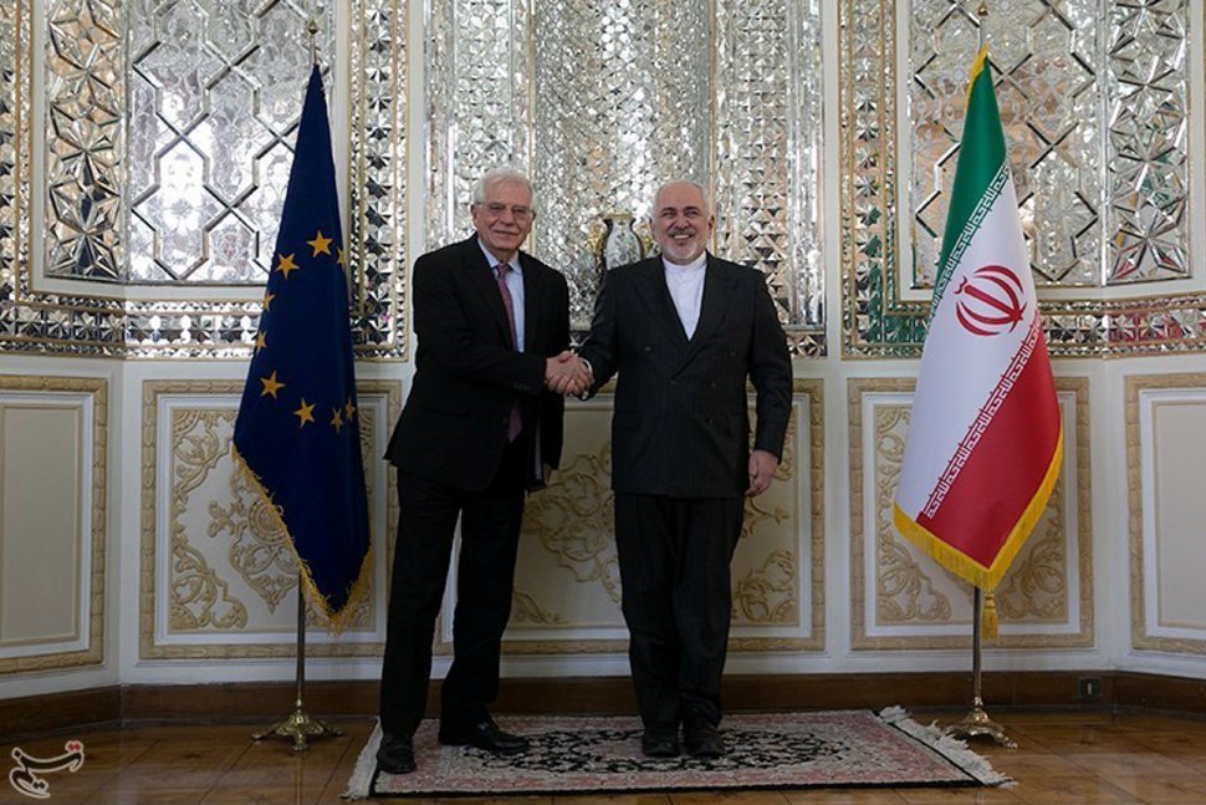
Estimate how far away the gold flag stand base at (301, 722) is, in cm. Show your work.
Endpoints: (252, 738), (341, 733)
Real span ≈ 27.4 cm
Apparent span = sqrt((341 - 252)^2 + (738 - 733)^2) = 89 px
Focal length ≈ 1290 px
Distance from the camera = focal length * real span / apparent span = 1290 * 27.4 / 89 = 397.1 cm
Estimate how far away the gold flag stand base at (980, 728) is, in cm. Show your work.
Endpoints: (973, 703), (1013, 749)
Real span ≈ 18.6 cm
Apparent span = sqrt((1013 - 973)^2 + (749 - 703)^2) = 61 px
Distance from the camera = focal length * real span / apparent span = 1290 * 18.6 / 61 = 393.3 cm
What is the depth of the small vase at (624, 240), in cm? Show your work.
Endpoints: (605, 214), (605, 275)
Real span ≈ 21.4 cm
Apparent span = 275 - 214 = 61 px
Distance from the camera = focal length * real span / apparent span = 1290 * 21.4 / 61 = 452.6 cm
